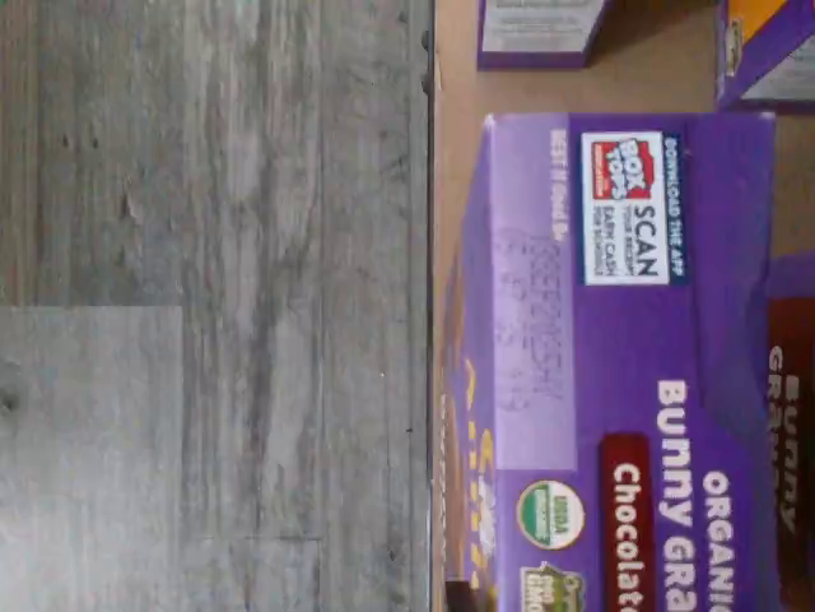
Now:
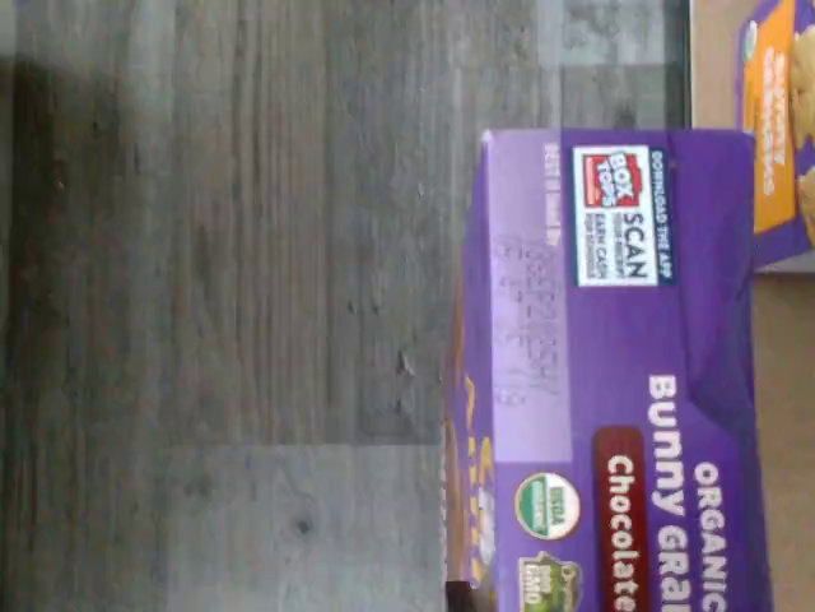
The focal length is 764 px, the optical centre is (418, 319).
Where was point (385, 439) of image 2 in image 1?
[106, 299]
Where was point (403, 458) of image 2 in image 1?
[127, 322]
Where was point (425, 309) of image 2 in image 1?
[155, 142]
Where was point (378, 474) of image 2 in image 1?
[98, 341]
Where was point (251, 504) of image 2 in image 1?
out of view
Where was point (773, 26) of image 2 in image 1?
out of view
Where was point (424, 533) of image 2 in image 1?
[152, 409]
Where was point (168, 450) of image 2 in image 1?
out of view
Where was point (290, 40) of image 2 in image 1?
out of view
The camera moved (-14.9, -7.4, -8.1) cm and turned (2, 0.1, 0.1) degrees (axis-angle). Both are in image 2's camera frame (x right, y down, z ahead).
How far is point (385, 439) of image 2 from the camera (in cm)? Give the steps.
In image 1: (106, 299)
Lens distortion: small
With the camera's turn undone = (106, 299) rotated by (-2, -0.1, -0.1) degrees = (105, 326)
Shift in x = 105 − 385 = -280 px
Pixels from centre = 105 − 418 = -313 px
Depth = (focal length × move right − pixels from centre × move ahead) / shift = (764 × (-14.9) − (-313) × (-8.1)) / (-280) = (-11383.6 − 2535.3) / (-280) = -13918.9 / (-280) = 49.7 cm
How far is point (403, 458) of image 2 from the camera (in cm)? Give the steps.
In image 1: (127, 322)
Lens distortion: small
With the camera's turn undone = (127, 322) rotated by (-2, -0.1, -0.1) degrees = (125, 349)
Shift in x = 125 − 403 = -278 px
Pixels from centre = 125 − 418 = -293 px
Depth = (focal length × move right − pixels from centre × move ahead) / shift = (764 × (-14.9) − (-293) × (-8.1)) / (-278) = (-11383.6 − 2373.3) / (-278) = -13756.9 / (-278) = 49.5 cm
